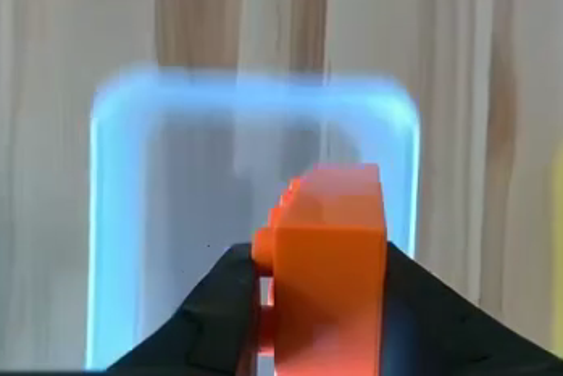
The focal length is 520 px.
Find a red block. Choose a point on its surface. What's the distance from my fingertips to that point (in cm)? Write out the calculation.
Where the fingertips would meet: at (313, 272), depth: about 11.0 cm
Red block: at (326, 273), depth: about 8.8 cm
Ahead = object depth - fingertip depth = 8.8 - 11.0 = -2.2 cm
Right of the fingertips: about 0.0 cm
Down from the fingertips: about -0.4 cm
Distance = sqrt(ahead^2 + right^2 + down^2) = sqrt((-2.2)^2 + 0.0^2 + (-0.4)^2) = 2.2 cm
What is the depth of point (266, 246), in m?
0.093
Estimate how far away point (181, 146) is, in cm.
27.1
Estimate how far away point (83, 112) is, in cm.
26.8
